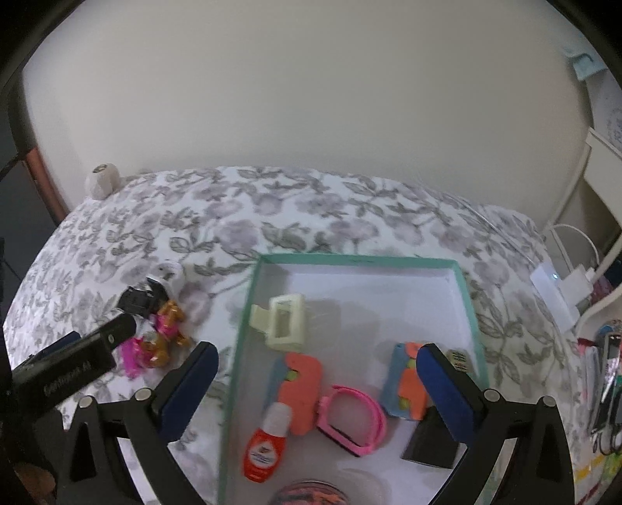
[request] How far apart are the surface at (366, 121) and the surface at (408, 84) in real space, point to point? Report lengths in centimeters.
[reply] Approx. 10.7 cm
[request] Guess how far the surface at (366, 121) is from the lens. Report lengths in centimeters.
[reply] Approx. 35.2 cm
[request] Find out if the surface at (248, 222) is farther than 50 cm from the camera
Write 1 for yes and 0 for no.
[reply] 0
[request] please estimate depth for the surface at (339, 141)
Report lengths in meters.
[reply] Approx. 0.388 m
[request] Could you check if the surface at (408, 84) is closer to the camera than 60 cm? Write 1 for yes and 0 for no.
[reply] 1
